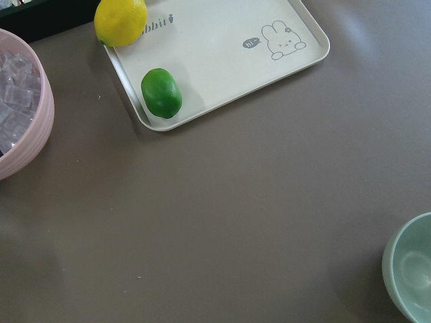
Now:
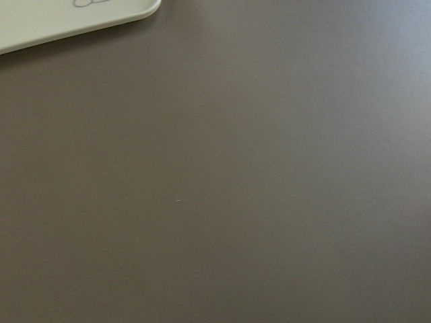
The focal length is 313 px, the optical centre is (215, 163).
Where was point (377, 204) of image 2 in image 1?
out of view
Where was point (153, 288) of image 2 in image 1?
[364, 235]
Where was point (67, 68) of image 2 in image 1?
[276, 101]
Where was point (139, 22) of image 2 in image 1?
[313, 66]
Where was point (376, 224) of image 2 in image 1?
out of view
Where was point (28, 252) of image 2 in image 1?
[284, 218]
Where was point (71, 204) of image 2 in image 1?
[301, 187]
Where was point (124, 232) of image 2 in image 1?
[338, 202]
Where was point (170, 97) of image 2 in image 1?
[345, 114]
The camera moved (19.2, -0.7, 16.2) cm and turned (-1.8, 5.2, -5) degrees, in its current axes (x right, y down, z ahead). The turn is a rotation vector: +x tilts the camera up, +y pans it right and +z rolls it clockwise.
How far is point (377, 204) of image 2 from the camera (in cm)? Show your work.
In image 1: out of view, so can't triangulate
Depth: about 29.7 cm
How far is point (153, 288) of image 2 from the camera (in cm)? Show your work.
In image 1: (364, 235)
Lens distortion: small
Corrected for the turn = (364, 235) rotated by (1.8, -5.2, 5) degrees = (324, 233)
Shift in x = 324 - 153 = 171 px
Pixels from centre = 324 - 215 = 109 px
Depth = (focal length * move right - pixels from centre * move ahead) / shift = (313 * 19.2 - 109 * 16.2) / 171 = (6009.6 - 1765.8) / 171 = 4243.8 / 171 = 24.8 cm
